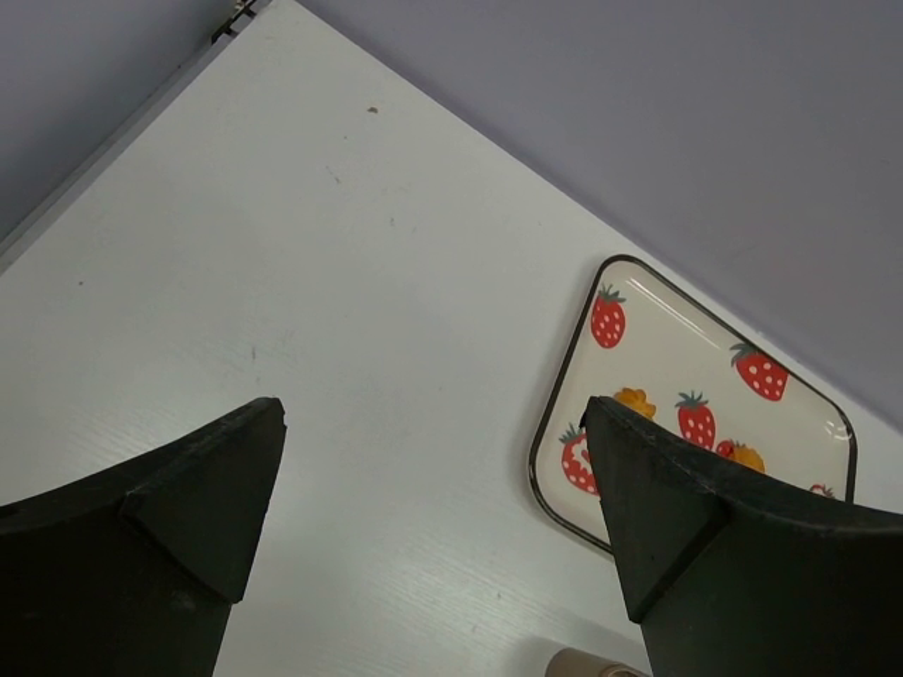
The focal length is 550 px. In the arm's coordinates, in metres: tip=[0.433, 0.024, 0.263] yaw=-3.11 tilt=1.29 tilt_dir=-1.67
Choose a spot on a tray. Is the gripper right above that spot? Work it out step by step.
Tray: at (646, 346)
Going straight down, the gripper lands at: (296, 498)
Gap right in the image ~ 0.305 m
Gap up in the image ~ 0.147 m
Image right, in the arm's axes = (cos(yaw), sin(yaw)) = (cos(-3.11), sin(-3.11)) = (-1.000, -0.032)
Image up, in the arm's axes = (-sin(yaw), cos(yaw)) = (0.032, -1.000)
Move = gap right * image right + gap up * image up = 0.305 * (-1.000, -0.032) + 0.147 * (0.032, -1.000) = (-0.300, -0.157) m
Target = tip + move = (0.433, 0.024) + (-0.300, -0.157) = (0.133, -0.133) m
Distance to move = sqrt((-0.300)**2 + (-0.157)**2) = 0.339 m
Lined up (within 0.02 m)? 0.339 >= 0.02, so no
